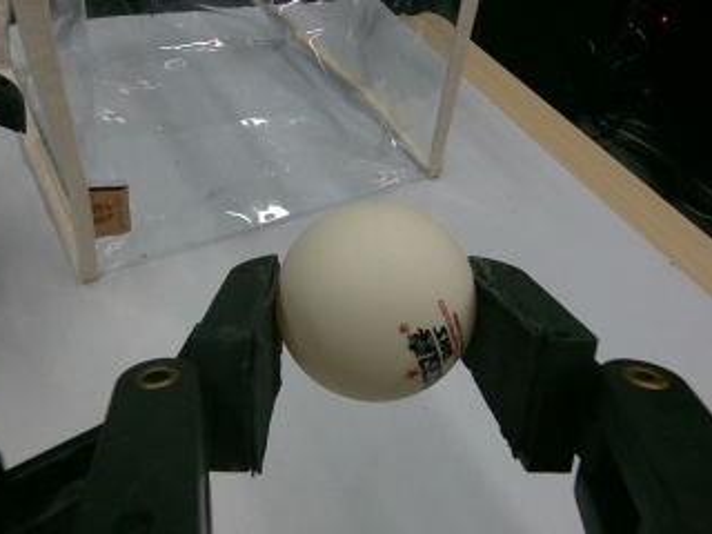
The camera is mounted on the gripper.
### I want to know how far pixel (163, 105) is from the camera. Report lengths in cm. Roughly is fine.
Roughly 35 cm.

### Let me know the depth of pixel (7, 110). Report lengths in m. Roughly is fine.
Roughly 0.20 m.

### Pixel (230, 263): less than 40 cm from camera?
Yes.

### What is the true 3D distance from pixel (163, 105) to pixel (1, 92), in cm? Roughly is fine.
Roughly 16 cm.

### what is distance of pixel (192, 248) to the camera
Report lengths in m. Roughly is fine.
Roughly 0.28 m.

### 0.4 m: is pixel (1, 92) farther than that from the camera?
No.

